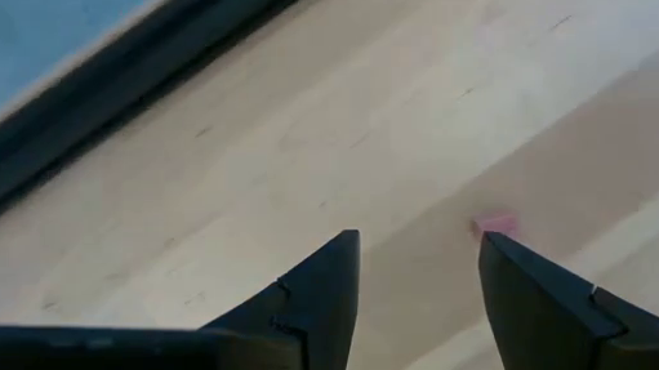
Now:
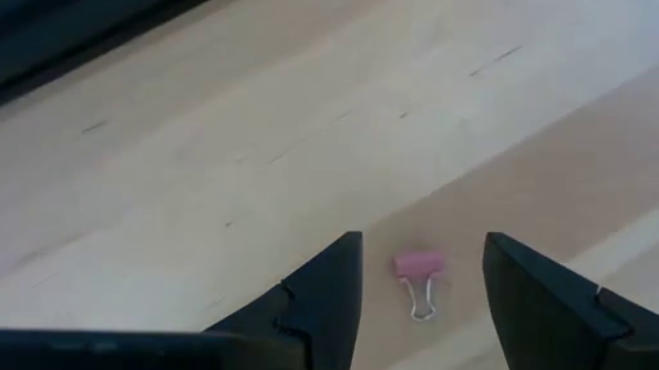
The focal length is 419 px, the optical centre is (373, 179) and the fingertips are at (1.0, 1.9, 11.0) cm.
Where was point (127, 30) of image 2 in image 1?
[230, 39]
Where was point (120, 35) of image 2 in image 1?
[224, 45]
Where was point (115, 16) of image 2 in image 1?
[221, 29]
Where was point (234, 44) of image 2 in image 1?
[317, 43]
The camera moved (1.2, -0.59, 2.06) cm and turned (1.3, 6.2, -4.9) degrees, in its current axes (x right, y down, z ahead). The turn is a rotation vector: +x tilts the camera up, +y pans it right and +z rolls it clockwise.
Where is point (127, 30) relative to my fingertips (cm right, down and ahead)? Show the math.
Match in image 1: (230, 39)
Lens distortion: small
Without the rotation = (230, 39) rotated by (-1.3, -6.2, 4.9) degrees = (191, 30)
Shift in x = 191 - 127 = 64 px
Pixels from centre = 191 - 373 = -182 px
Depth = (focal length · move right - pixels from centre · move ahead) / shift = (419 · 1.2 - (-182) · 2.06) / 64 = (502.8 - (-374.92)) / 64 = 877.72 / 64 = 13.7 cm
Right of the camera ≈ -8.2 cm
Down from the camera ≈ -4.9 cm
Offset = (right, down, depth) - fingertips = (-8.2, -4.9, 13.7) - (1.0, 1.9, 11.0) = (-9.2, -6.8, 2.7) cm
Between the fingers? no
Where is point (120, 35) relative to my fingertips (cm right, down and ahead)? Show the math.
Match in image 1: (224, 45)
Lens distortion: small
Without the rotation = (224, 45) rotated by (-1.3, -6.2, 4.9) degrees = (184, 35)
Shift in x = 184 - 120 = 64 px
Pixels from centre = 184 - 373 = -189 px
Depth = (focal length · move right - pixels from centre · move ahead) / shift = (419 · 1.2 - (-189) · 2.06) / 64 = (502.8 - (-389.34)) / 64 = 892.14 / 64 = 13.9 cm
Right of the camera = (x - centre x) · depth / focal length = (120 - 373) · 13.9 / 419 = -8.4 cm
Down from the camera = (y - centre y) · depth / focal length = (35 - 179) · 13.9 / 419 = -4.8 cm
Offset = (right, down, depth) - fingertips = (-8.4, -4.8, 13.9) - (1.0, 1.9, 11.0) = (-9.4, -6.7, 2.9) cm
Between the fingers? no
